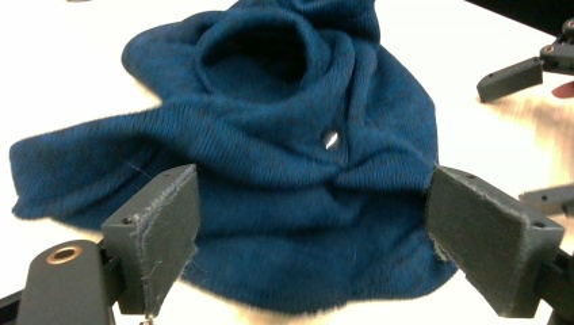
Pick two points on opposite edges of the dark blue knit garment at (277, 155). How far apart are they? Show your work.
Real size ≈ 24.7 cm
Edges: (16, 190), (436, 135)
Size in the image = √((436 - 16)² + (190 - 135)²) = 424 px
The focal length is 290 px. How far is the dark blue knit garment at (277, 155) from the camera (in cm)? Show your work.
Distance from the camera = focal length · real size / size in the image = 290 · 24.7 / 424 = 16.9 cm
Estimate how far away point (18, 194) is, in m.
0.156
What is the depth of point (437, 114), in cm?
23.2
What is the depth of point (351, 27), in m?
0.200
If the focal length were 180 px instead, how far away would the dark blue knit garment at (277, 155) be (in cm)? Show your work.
Distance from the camera = focal length · real size / size in the image = 180 · 24.7 / 424 = 10.5 cm
